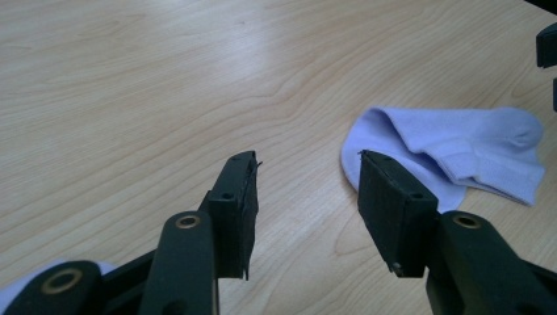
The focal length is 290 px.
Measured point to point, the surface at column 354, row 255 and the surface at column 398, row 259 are 8.6 cm apart.
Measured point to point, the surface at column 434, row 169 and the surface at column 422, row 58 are 12.9 cm apart.
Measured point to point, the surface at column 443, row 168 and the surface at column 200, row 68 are 19.4 cm apart.
